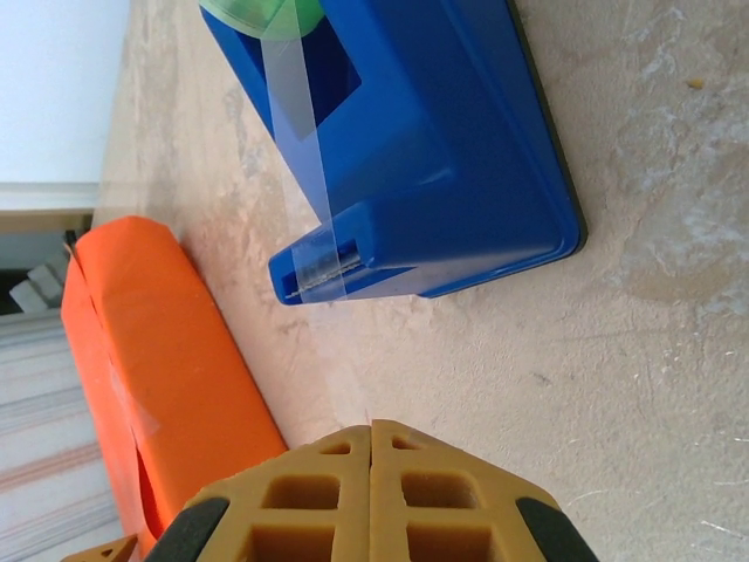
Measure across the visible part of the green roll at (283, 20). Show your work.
Physical size ~ 2.4 cm
Edge pixels: (220, 20), (320, 20)
Size in the image = 320 - 220 = 100 px
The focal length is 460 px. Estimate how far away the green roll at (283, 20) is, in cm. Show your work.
Distance = focal length * physical size / size in the image = 460 * 2.4 / 100 = 11.0 cm
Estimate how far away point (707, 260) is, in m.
0.103
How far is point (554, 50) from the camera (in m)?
0.123
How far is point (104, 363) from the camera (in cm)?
28.3
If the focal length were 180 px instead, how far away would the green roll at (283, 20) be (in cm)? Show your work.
Distance = focal length * physical size / size in the image = 180 * 2.4 / 100 = 4.3 cm
